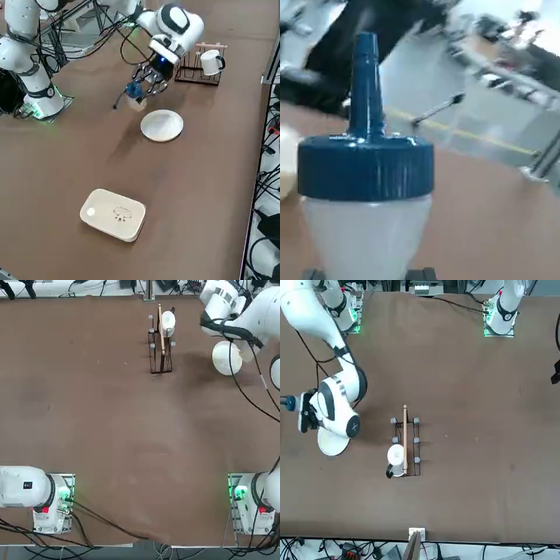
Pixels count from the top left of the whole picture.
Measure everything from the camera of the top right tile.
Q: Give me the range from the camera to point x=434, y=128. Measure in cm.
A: about 313.8cm
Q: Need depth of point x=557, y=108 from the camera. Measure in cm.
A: about 341.8cm
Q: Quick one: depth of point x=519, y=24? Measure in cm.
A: about 499.4cm
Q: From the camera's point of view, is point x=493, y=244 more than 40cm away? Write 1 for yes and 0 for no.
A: 1
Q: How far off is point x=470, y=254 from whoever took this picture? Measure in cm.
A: about 59.0cm
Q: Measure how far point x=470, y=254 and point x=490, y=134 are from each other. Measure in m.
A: about 3.140m
